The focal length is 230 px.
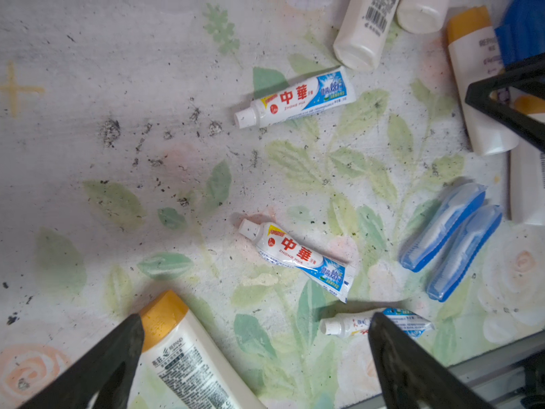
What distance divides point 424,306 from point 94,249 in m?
0.286

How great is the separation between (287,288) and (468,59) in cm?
24.3

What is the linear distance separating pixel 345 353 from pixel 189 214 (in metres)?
0.177

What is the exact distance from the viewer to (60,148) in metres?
0.140

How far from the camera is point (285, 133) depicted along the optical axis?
0.599ft

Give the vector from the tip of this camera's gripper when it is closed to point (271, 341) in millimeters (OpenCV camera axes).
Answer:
(5, 56, 93)

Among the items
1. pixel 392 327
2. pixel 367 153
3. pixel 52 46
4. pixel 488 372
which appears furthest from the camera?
pixel 488 372

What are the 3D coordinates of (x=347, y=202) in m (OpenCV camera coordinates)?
(0.064, -0.002, 0.202)

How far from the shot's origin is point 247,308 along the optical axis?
18.2 cm

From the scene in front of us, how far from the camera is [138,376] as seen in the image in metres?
0.162

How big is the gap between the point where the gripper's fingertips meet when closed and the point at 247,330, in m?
0.099

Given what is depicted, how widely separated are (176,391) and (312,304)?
0.114 m

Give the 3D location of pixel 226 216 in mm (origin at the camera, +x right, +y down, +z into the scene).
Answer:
(-35, 8, 173)

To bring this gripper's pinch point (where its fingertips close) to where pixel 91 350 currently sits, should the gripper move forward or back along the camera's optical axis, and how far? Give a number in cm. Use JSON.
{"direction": "back", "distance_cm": 2.5}

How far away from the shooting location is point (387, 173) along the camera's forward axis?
21.2cm

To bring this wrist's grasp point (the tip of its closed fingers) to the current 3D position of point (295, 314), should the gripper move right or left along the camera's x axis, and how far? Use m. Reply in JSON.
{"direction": "right", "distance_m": 0.024}

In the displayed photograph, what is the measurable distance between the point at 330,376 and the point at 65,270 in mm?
221

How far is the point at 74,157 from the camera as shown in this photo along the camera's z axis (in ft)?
0.467

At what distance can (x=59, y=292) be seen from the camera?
145 mm

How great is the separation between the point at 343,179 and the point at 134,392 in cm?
22.0

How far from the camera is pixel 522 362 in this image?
0.274 m

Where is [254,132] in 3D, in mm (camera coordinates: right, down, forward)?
(-14, -52, 175)

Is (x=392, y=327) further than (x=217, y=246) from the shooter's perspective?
No

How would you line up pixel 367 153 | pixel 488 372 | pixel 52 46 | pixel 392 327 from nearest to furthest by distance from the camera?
pixel 392 327
pixel 52 46
pixel 367 153
pixel 488 372

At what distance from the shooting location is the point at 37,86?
134 millimetres

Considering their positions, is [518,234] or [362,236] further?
[518,234]

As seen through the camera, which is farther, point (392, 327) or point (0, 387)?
point (0, 387)
